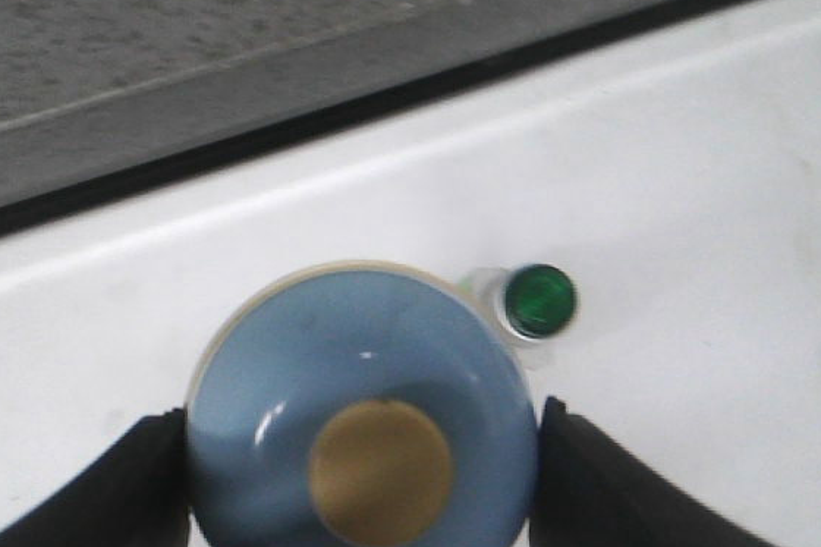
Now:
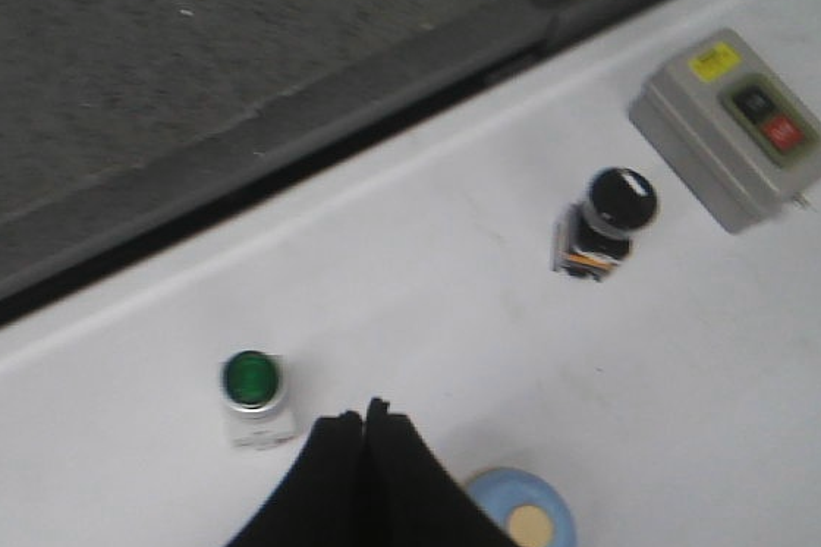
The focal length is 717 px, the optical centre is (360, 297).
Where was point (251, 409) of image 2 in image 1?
[531, 338]
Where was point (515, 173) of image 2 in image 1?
out of view
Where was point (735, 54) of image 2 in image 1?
out of view
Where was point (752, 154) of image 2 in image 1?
out of view
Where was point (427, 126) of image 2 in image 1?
[740, 10]
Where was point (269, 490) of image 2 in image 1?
hidden
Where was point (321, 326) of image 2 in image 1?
[572, 238]
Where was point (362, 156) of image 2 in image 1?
[654, 34]
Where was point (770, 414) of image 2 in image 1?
out of view
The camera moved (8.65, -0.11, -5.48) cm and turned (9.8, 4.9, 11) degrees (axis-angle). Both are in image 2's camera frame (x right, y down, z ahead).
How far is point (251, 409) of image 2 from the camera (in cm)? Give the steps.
In image 1: (531, 338)
Lens distortion: small
Corrected for the turn = (531, 338) rotated by (-9.8, -4.9, -11) degrees = (487, 433)
Disparity in x = 487 - 251 = 236 px
Pixels from centre = 487 - 360 = 127 px
Depth = (focal length * move right - pixels from centre * move ahead) / disparity = (717 * 8.65 - 127 * (-5.48)) / 236 = (6202.05 - (-695.96)) / 236 = 6898.01 / 236 = 29.2 cm
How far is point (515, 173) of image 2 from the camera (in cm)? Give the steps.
In image 1: out of view, so can't triangulate
Estimated depth ~ 43.0 cm
